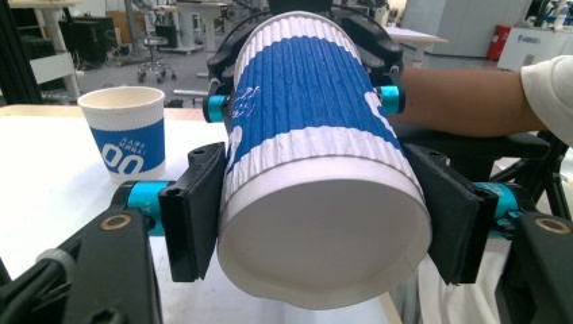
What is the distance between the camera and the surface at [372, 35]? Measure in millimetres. about 190 millimetres
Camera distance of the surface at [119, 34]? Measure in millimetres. about 3866 millimetres
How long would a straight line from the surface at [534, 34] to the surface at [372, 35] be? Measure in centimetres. about 448.2 centimetres
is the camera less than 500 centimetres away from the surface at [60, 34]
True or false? true
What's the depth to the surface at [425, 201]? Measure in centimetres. about 7.7 centimetres
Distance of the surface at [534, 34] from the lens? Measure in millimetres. about 3381 millimetres
